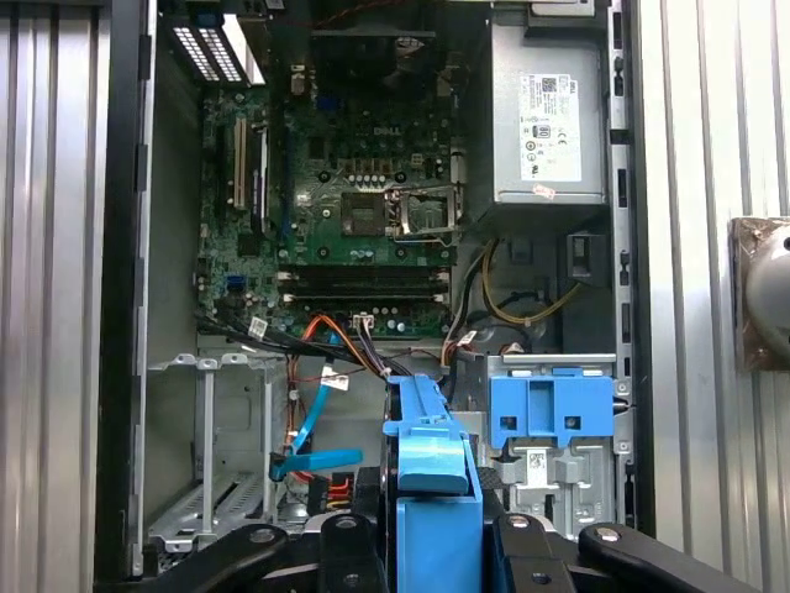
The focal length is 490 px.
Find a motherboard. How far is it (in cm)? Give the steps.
Location: (359, 210)
Edges: (201, 197), (457, 208)
Apparent size = √((457 - 201)² + (208 - 197)²) = 256 px
Physical size ≈ 24.7 cm
Distance = focal length · physical size / apparent size = 490 · 24.7 / 256 = 47.3 cm
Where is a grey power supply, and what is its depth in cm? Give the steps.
Location: (549, 117)
Edges: (535, 227), (537, 38)
Apparent size = √((537 - 535)² + (227 - 38)²) = 189 px
Physical size ≈ 13.8 cm
Distance = focal length · physical size / apparent size = 490 · 13.8 / 189 = 35.8 cm
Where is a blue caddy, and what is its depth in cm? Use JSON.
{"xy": [552, 409], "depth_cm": 32.1}
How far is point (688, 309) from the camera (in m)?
0.503
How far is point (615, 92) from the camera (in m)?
0.335
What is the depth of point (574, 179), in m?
0.341
